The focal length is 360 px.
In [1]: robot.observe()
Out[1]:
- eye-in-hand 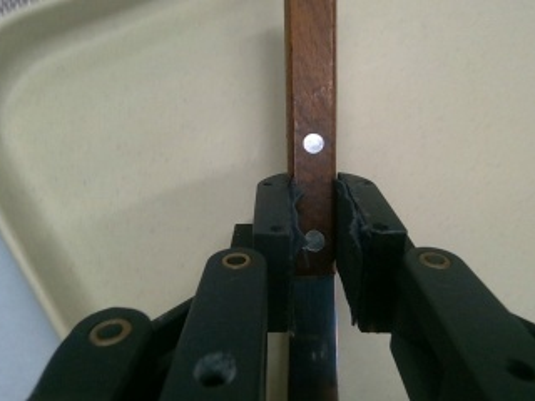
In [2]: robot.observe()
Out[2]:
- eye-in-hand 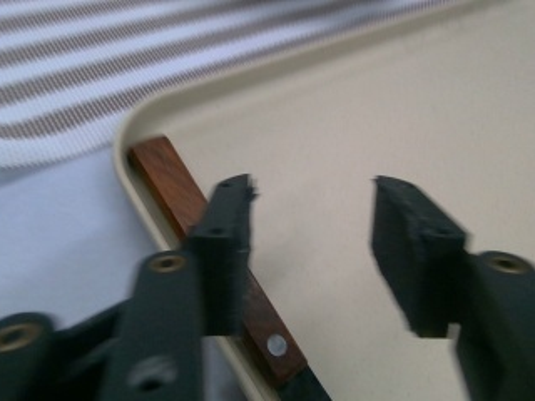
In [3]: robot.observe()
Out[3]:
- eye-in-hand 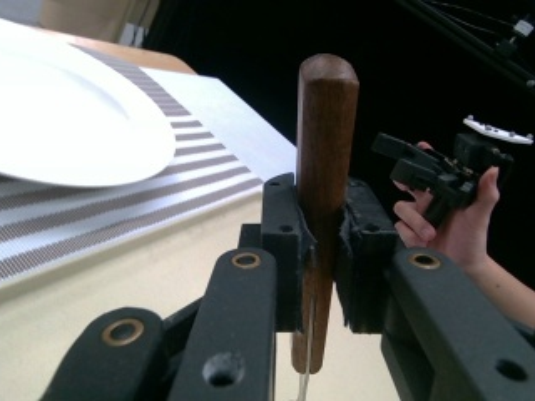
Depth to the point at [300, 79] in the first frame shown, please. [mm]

91

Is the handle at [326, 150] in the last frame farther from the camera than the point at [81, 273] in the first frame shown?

No

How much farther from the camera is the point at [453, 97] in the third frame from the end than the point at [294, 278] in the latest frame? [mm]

61

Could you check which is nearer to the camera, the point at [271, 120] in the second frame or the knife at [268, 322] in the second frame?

knife at [268, 322] in the second frame

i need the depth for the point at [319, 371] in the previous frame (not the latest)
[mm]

120

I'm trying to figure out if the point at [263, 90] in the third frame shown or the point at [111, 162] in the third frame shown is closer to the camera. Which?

point at [111, 162] in the third frame shown

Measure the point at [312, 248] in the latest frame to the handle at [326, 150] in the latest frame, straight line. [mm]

23

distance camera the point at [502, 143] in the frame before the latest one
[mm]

194

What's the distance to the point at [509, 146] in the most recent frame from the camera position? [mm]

398

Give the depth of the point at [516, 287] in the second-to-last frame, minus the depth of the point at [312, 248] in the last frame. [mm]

-25

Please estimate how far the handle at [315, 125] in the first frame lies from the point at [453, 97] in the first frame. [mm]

83

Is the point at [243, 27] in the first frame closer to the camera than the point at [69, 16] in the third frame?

Yes

